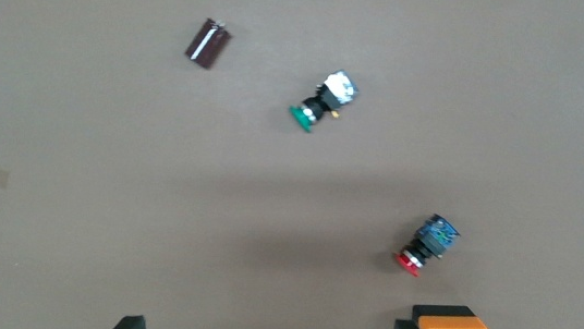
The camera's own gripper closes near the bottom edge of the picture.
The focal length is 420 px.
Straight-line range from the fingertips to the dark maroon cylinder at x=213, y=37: 40 cm.
